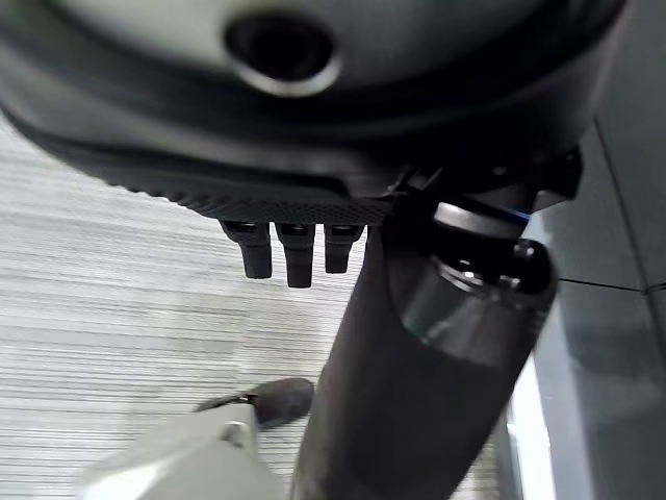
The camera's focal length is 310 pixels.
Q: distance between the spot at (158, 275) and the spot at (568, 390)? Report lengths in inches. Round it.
27 inches
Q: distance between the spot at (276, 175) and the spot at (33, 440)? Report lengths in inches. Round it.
25 inches
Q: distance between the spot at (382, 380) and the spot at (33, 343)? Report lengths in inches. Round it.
25 inches
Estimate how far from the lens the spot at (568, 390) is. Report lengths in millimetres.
483 millimetres
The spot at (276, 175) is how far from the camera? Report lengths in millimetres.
64 millimetres
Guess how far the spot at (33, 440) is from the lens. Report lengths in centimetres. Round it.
45 centimetres
